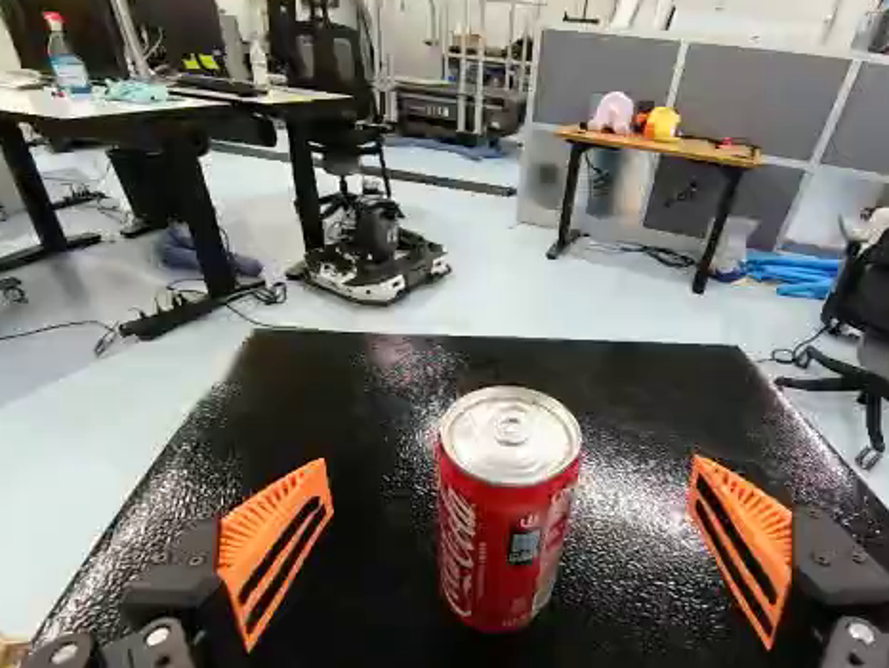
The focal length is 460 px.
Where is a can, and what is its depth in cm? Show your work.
Location: (510, 438)
Edge pixels: (437, 508), (569, 508)
Size in pixels = 569 - 437 = 132 px
Physical size ≈ 5.2 cm
Depth = focal length · physical size / size in pixels = 460 · 5.2 / 132 = 18.1 cm
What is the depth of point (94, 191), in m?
3.006
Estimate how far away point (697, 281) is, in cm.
259.7
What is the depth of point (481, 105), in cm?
487.4
